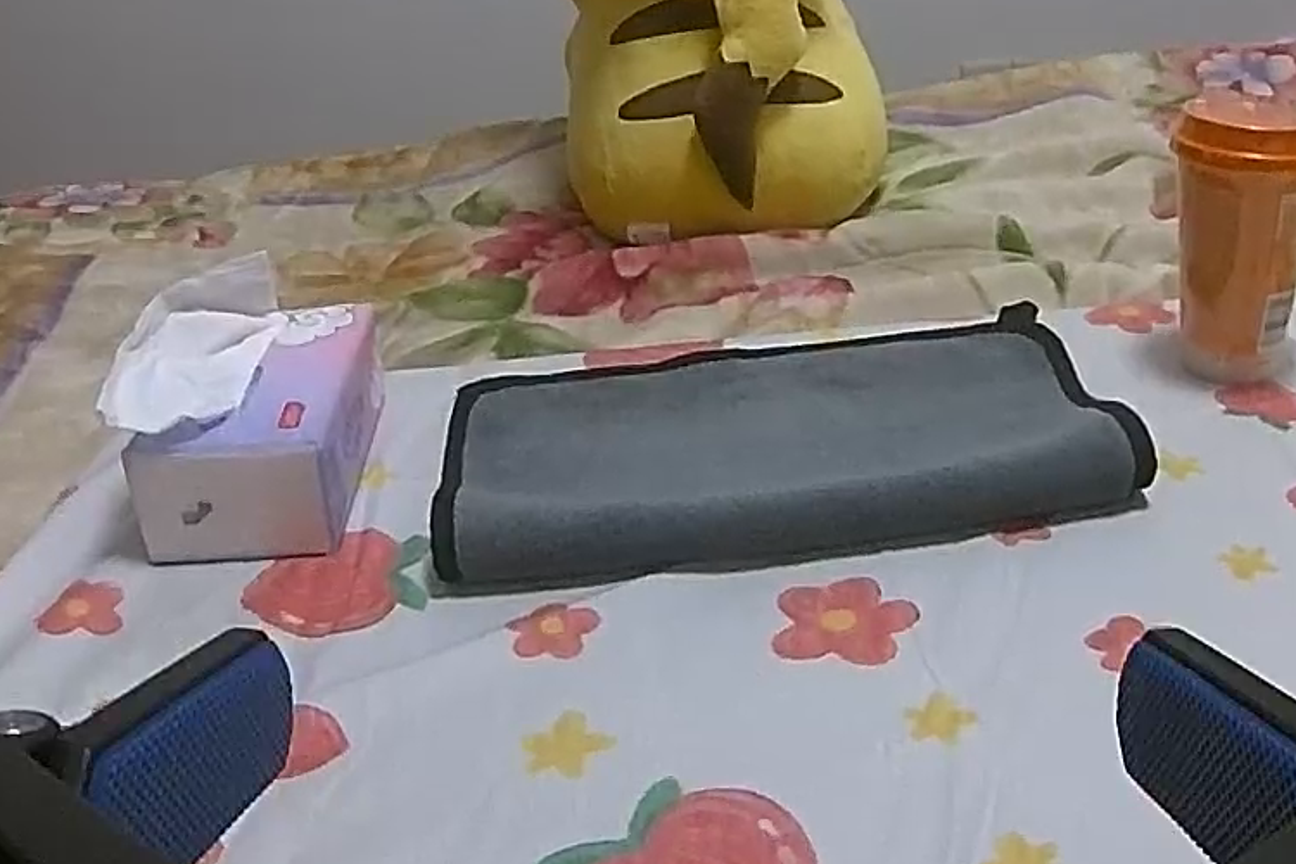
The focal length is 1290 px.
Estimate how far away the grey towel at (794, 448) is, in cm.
55.1
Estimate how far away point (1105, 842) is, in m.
0.350
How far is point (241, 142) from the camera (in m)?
1.849
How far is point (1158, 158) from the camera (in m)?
1.014
